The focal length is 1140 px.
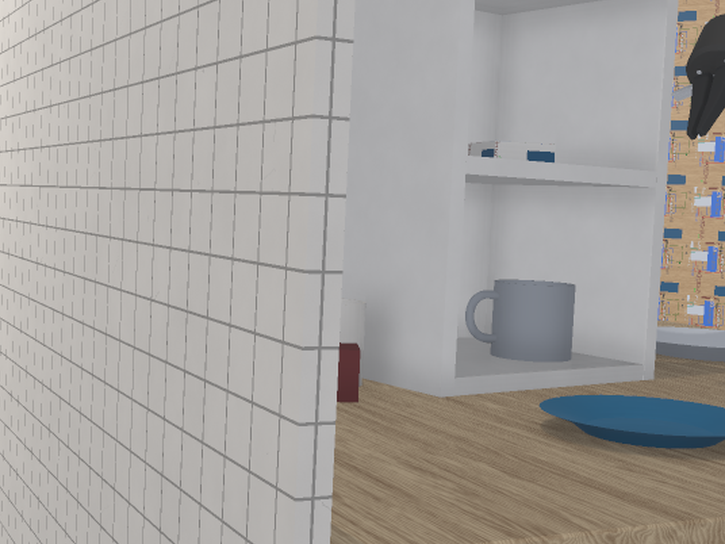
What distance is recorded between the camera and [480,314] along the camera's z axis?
148.8 cm

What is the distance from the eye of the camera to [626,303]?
1.309 meters

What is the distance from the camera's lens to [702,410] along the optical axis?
3.341 ft

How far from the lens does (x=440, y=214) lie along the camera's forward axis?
3.628 feet

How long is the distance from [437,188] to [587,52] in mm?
362

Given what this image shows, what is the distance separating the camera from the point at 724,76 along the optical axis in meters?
1.152

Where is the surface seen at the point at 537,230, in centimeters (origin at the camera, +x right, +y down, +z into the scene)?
(21.7, -5.1, 142.0)

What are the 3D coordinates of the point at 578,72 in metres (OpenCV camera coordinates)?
(0.257, -0.238, 1.369)

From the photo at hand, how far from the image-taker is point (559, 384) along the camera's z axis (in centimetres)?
120.7

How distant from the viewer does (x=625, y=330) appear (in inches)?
51.60

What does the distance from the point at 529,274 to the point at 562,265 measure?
55mm

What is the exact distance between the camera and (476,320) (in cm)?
148.4

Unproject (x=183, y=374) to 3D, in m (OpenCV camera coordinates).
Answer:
(-0.112, 0.064, 0.713)

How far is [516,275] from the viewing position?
145.0cm

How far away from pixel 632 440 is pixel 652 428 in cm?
7.1
